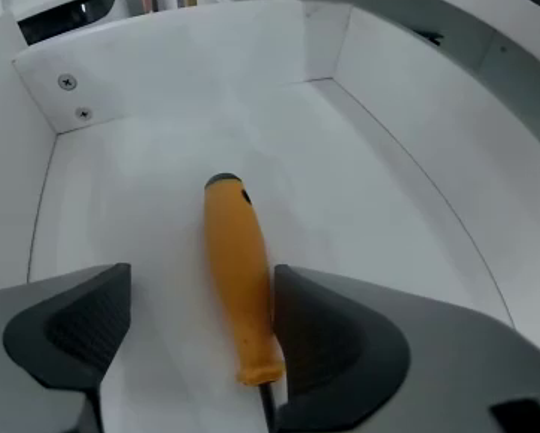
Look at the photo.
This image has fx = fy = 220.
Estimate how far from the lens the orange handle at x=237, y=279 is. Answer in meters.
0.103 meters
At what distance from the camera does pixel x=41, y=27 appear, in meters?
0.298 meters
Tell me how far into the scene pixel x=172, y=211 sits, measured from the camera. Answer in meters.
0.130 meters
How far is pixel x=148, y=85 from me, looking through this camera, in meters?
0.140 meters
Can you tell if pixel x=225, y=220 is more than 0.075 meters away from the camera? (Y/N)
Y
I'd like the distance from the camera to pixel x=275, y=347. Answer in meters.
0.125 meters
